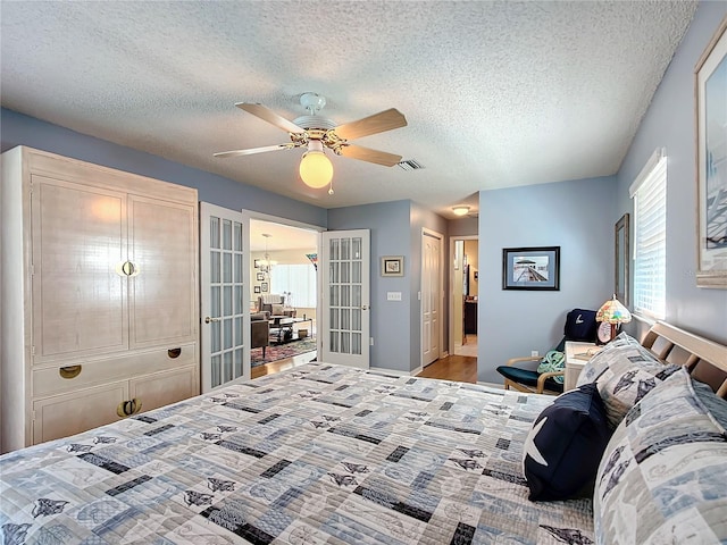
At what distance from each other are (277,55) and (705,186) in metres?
1.90

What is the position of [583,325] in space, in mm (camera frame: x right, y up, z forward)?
(2263, -544, 3732)

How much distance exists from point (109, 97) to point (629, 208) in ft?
12.8

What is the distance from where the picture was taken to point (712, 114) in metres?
1.25

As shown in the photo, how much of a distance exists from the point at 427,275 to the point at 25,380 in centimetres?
474

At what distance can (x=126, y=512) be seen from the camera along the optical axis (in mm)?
1085

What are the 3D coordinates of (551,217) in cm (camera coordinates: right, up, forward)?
(217, 64, 419)

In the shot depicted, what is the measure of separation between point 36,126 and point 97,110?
542 millimetres

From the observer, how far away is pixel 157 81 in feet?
6.76

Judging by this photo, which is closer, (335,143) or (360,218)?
(335,143)

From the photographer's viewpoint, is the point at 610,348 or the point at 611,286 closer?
the point at 610,348

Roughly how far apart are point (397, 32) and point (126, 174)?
7.51 feet

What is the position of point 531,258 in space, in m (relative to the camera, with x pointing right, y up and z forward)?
(1.98, 0.17, 4.29)

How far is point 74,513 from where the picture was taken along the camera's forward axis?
1.07 meters

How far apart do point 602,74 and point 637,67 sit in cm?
15

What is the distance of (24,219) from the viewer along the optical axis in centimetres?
221

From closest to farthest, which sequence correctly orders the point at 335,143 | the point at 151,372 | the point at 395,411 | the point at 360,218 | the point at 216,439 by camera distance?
the point at 216,439, the point at 395,411, the point at 335,143, the point at 151,372, the point at 360,218

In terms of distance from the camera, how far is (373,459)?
4.63ft

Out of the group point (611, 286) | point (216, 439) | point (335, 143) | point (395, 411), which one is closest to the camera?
point (216, 439)

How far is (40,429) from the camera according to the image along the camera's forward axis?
2283 mm

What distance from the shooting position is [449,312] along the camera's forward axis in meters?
6.71

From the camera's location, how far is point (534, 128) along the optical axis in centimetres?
267
